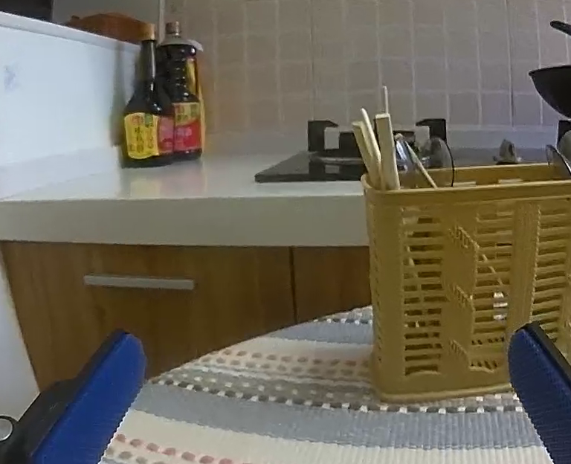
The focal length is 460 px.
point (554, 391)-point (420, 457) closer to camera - point (554, 391)
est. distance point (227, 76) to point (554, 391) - 1011 mm
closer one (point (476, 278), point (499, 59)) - point (476, 278)
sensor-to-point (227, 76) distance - 996 mm
